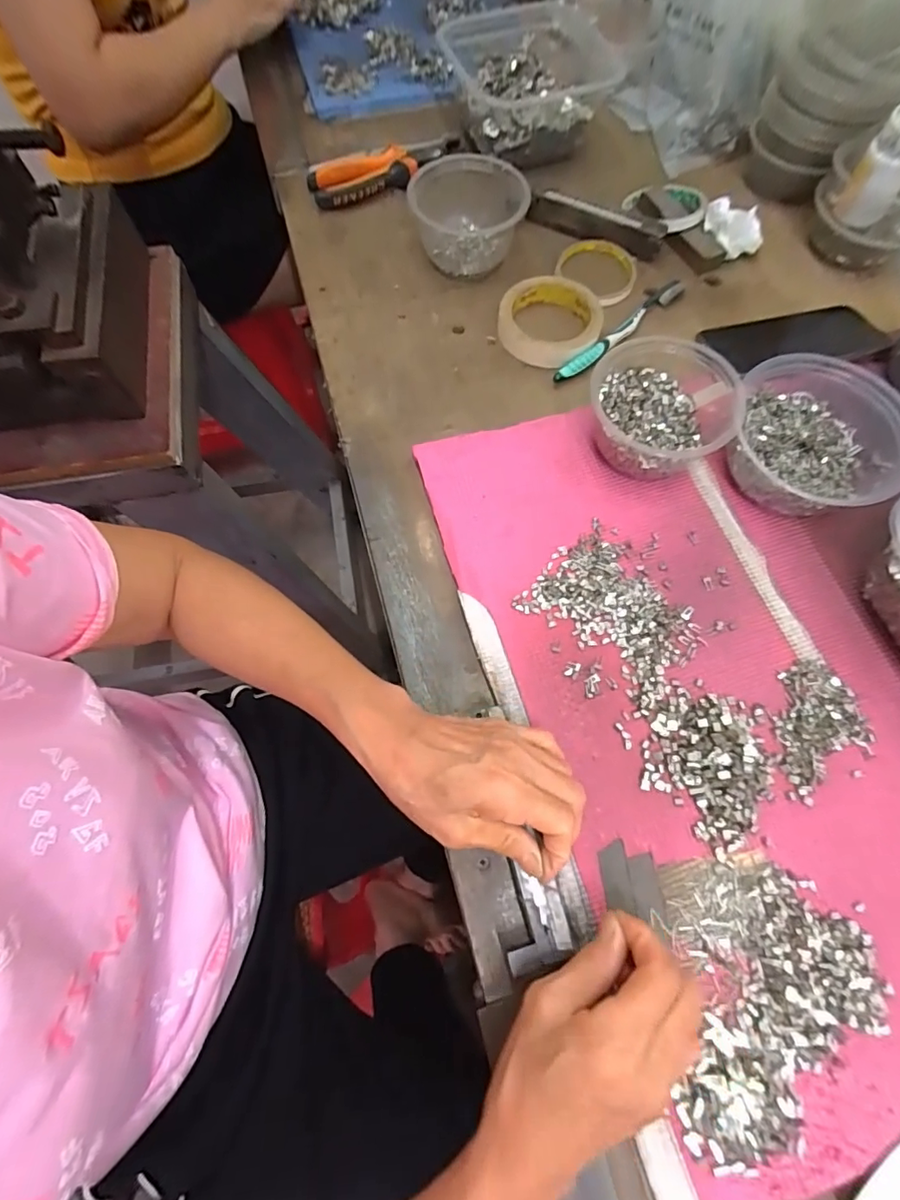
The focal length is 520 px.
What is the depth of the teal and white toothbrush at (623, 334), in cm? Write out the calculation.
Edges: (555, 382), (680, 281)
Real span across the view ≈ 15.7 cm
Span in the image = √((680 - 555)² + (382 - 281)²) = 161 px
Depth = focal length × real span / span in the image = 520 × 15.7 / 161 = 50.7 cm
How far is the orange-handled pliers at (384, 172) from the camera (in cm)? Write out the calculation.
Edges: (309, 191), (463, 147)
Real span across the view ≈ 17.9 cm
Span in the image = √((463 - 309)² + (191 - 147)²) = 160 px
Depth = focal length × real span / span in the image = 520 × 17.9 / 160 = 58.2 cm
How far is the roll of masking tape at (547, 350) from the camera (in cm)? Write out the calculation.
Edges: (497, 321), (603, 321)
Real span across the view ≈ 10.3 cm
Span in the image = 603 - 497 = 106 px
Depth = focal length × real span / span in the image = 520 × 10.3 / 106 = 50.5 cm
